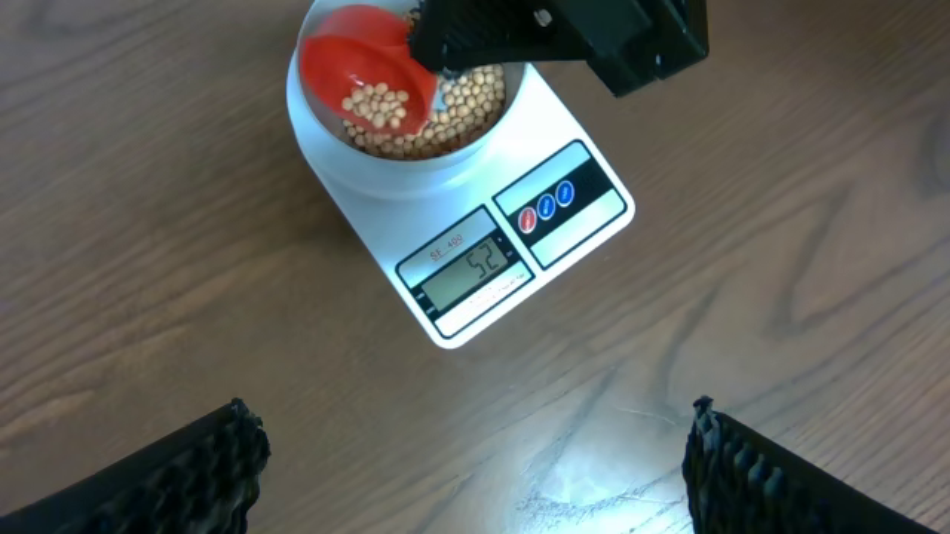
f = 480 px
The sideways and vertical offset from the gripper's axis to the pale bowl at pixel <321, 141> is 8.2 cm left and 2.1 cm up.
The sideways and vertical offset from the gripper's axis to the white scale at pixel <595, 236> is 7.3 cm right and 4.3 cm down.
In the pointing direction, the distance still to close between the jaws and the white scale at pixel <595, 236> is 20.8 cm.
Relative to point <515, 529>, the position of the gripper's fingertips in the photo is higher.
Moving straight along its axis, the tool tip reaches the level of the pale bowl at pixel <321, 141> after 18.2 cm.
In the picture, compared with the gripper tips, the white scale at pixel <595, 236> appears higher.
